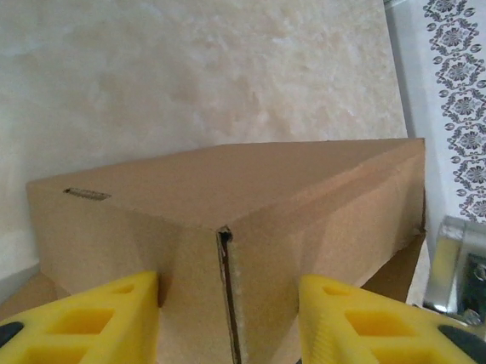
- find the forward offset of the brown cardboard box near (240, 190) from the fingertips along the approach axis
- 23 millimeters
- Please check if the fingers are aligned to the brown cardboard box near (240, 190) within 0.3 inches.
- no
